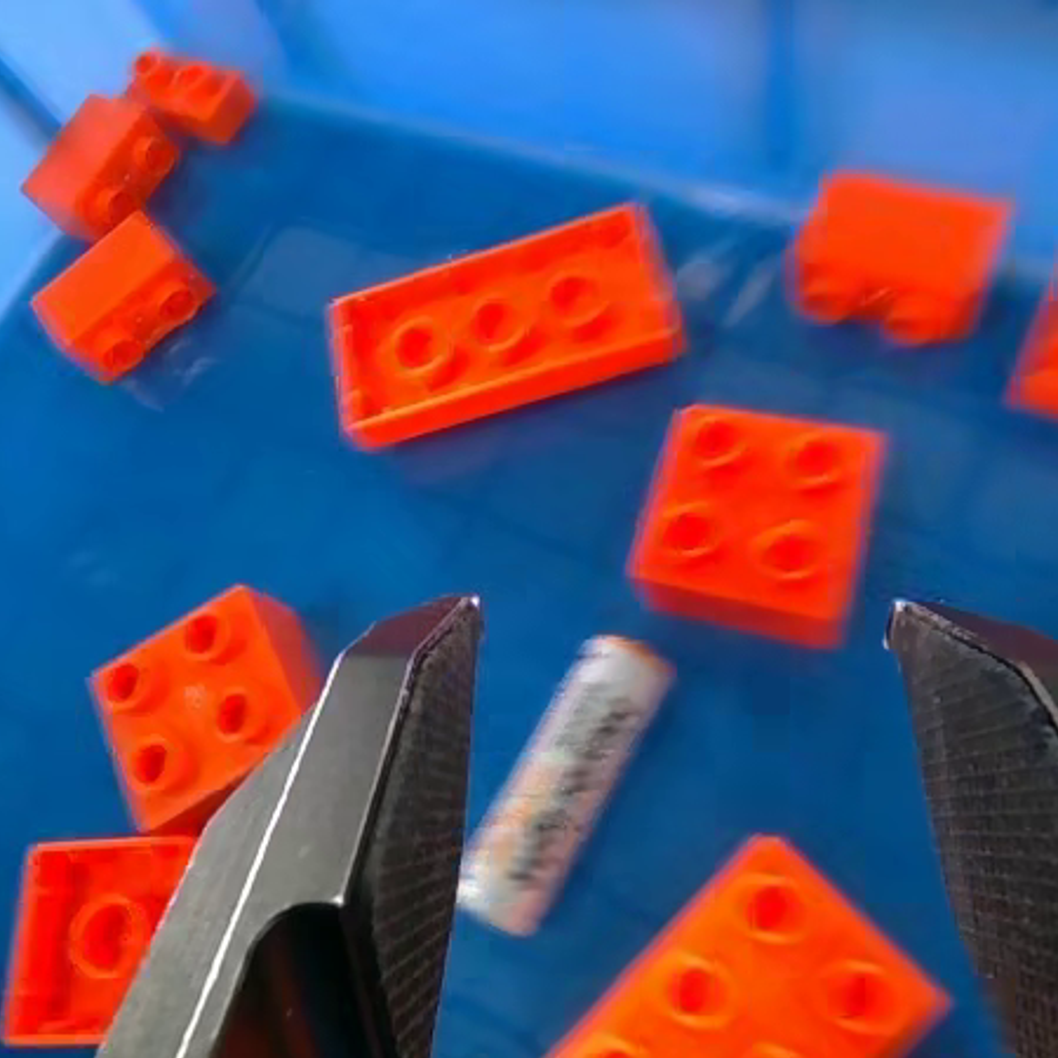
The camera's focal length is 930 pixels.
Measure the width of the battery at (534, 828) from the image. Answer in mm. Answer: Close to 14 mm.
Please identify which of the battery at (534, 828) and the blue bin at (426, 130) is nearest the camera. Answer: Closer: the battery
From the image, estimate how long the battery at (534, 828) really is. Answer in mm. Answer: Approximately 48 mm.
